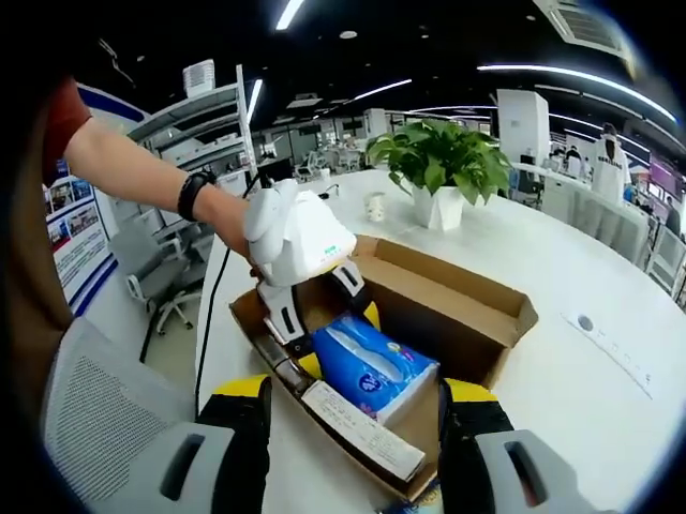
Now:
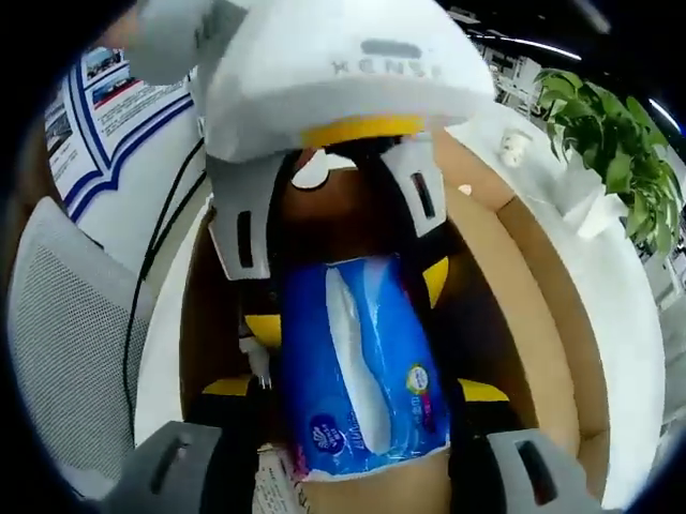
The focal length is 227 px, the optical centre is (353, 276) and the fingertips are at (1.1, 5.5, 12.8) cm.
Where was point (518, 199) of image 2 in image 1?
[385, 241]
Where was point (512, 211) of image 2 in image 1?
[385, 249]
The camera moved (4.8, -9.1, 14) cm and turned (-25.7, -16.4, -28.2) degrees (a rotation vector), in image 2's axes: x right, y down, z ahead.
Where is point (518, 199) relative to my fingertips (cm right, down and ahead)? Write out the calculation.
Match in image 1: (385, 241)
Lens distortion: too large to triangulate
Estimated depth ≈ 19.8 cm
Right of the camera ≈ 18.8 cm
Down from the camera ≈ -8.8 cm
Offset = (right, down, depth) − fingertips = (18.8, -8.8, 19.8) − (1.1, 5.5, 12.8) = (17.7, -14.3, 7.0) cm
Between the fingers? no
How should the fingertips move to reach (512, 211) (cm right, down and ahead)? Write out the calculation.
Match in image 1: (385, 249)
Lens distortion: too large to triangulate
Estimated depth ≈ 20.6 cm
Right of the camera ≈ 18.3 cm
Down from the camera ≈ -7.5 cm
Offset = (right, down, depth) − fingertips = (18.3, -7.5, 20.6) − (1.1, 5.5, 12.8) = (17.2, -13.0, 7.8) cm
Between the fingers? no
